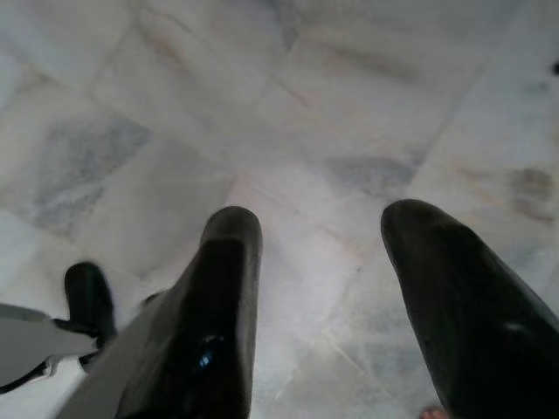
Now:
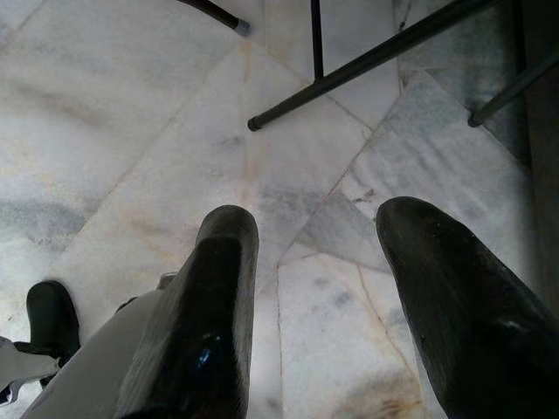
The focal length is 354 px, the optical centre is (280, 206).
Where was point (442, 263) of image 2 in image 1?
on the gripper
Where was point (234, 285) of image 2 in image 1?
on the gripper
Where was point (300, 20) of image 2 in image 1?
out of view
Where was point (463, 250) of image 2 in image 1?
on the gripper
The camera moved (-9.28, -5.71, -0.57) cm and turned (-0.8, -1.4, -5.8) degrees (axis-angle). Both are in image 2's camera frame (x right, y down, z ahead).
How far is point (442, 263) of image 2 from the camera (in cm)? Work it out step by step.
In image 1: it moves with the camera, so can't triangulate
Depth ≈ 6.8 cm
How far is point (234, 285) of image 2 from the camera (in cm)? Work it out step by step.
In image 1: it moves with the camera, so can't triangulate
Depth ≈ 6.5 cm
